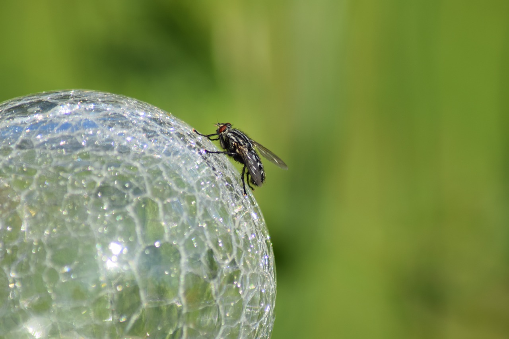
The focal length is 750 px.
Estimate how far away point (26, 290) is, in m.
0.083
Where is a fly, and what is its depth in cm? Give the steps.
Position in the image: (243, 153)
Edges: (192, 128), (265, 172)
Apparent size = √((265 − 192)² + (172 − 128)²) = 85 px
Actual size ≈ 1.3 cm
Depth = focal length × actual size / apparent size = 750 × 1.3 / 85 = 11.5 cm
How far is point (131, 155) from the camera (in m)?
0.090
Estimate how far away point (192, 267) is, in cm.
8.8
